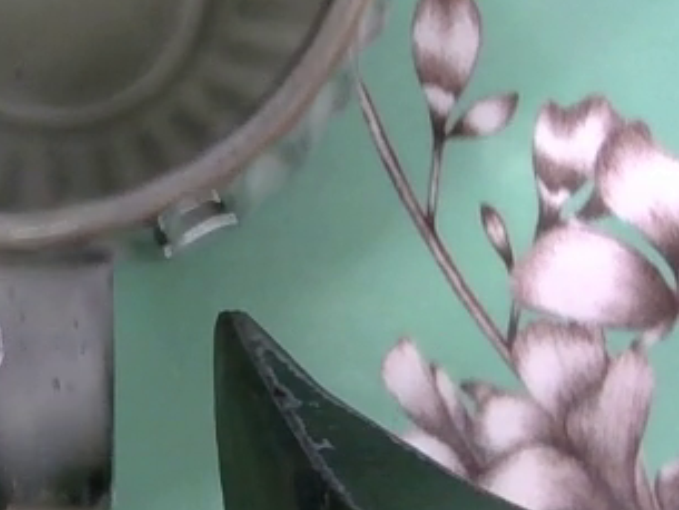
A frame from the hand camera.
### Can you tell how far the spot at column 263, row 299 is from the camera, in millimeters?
about 180mm

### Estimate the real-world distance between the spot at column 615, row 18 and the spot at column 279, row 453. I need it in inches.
about 5.2in

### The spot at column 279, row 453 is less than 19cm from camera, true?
yes

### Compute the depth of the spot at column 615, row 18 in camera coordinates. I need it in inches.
about 7.6in

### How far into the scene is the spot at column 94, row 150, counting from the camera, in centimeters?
about 16.3cm

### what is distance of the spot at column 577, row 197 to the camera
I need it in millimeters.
about 193mm

